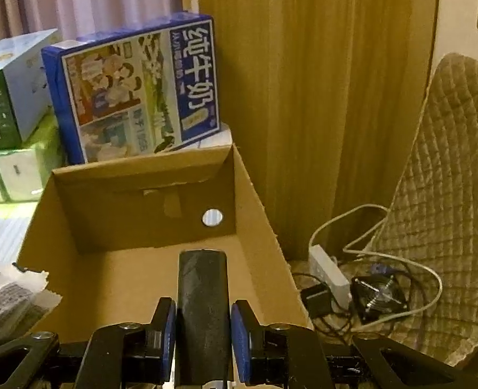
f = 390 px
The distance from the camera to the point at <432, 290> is 28 inches.
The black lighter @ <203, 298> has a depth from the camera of 5 inches.
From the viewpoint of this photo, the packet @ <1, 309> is 6 inches away.
